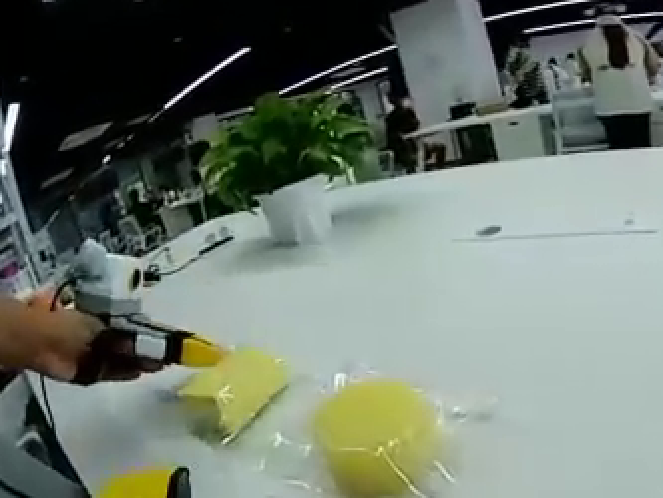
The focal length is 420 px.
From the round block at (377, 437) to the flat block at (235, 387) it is 175 millimetres.
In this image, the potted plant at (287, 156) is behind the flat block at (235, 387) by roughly 482 millimetres.
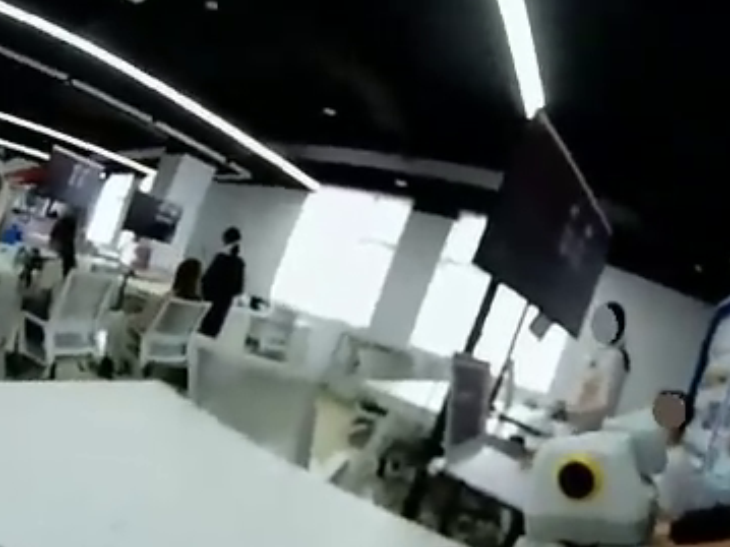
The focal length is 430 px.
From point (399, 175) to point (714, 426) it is 3554 millimetres.
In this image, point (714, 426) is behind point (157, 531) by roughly 1593 millimetres.
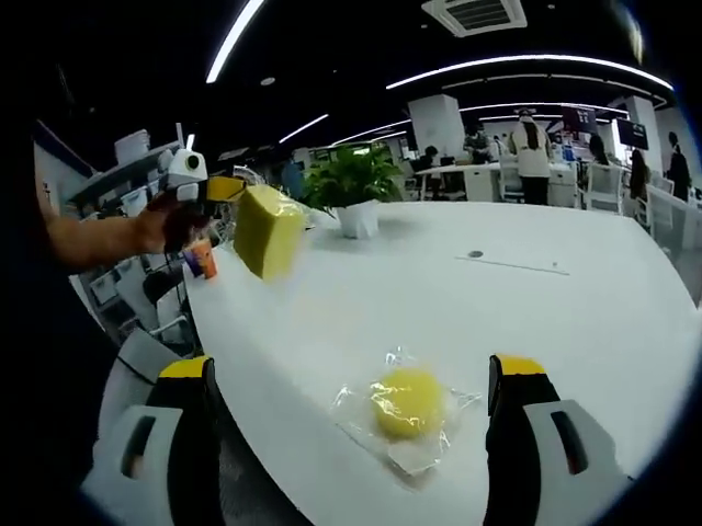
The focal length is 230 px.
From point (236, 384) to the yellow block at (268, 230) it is 275 millimetres.
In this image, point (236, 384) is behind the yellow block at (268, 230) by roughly 95 millimetres.
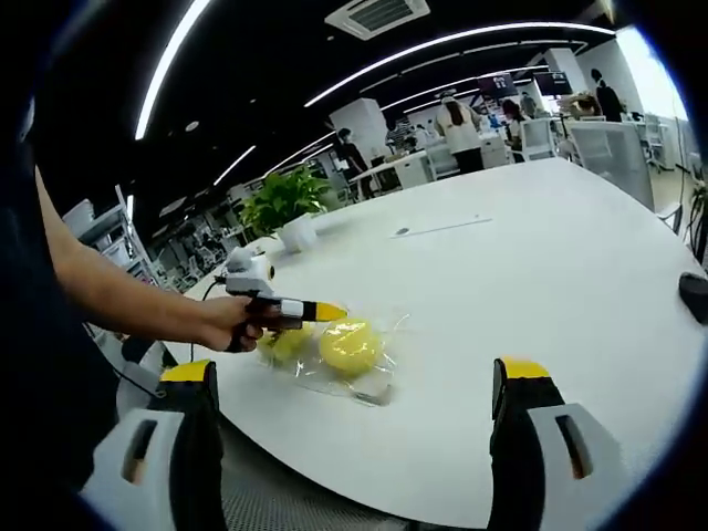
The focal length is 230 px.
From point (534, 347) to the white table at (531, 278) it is 129 millimetres.
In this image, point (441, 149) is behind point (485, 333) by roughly 2525 millimetres.
